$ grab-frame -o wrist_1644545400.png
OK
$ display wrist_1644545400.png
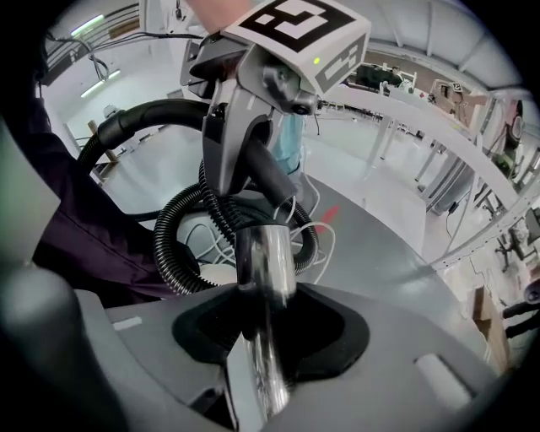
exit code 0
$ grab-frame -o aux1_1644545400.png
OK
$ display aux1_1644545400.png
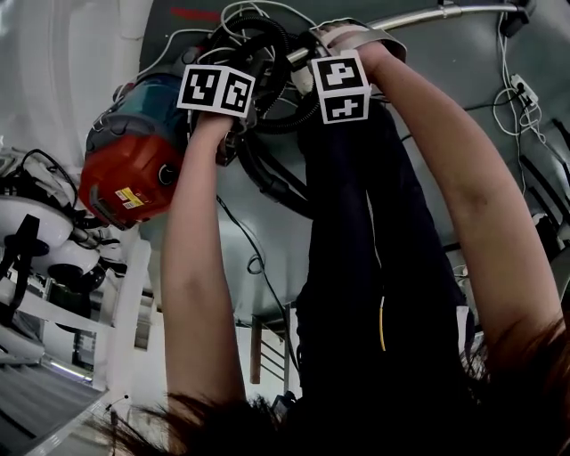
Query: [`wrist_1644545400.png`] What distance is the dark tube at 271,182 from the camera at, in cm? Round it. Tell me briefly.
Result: Its depth is about 11 centimeters.
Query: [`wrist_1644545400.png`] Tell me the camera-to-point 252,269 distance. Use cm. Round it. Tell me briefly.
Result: Somewhere near 8 centimeters.
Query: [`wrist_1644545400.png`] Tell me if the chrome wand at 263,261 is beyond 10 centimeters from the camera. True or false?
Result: false
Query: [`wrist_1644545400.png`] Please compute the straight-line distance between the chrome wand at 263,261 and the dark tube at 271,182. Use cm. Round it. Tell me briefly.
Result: Estimated: 6 centimeters.
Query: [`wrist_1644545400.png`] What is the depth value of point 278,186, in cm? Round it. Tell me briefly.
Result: Somewhere near 11 centimeters.
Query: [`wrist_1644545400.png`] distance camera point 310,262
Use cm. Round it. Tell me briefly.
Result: Approximately 24 centimeters.
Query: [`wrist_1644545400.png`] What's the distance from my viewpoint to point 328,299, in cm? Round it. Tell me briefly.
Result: Somewhere near 6 centimeters.
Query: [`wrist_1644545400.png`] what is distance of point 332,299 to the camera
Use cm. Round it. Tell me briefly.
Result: 6 centimeters.
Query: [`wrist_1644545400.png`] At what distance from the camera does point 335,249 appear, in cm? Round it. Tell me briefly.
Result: Looks like 35 centimeters.
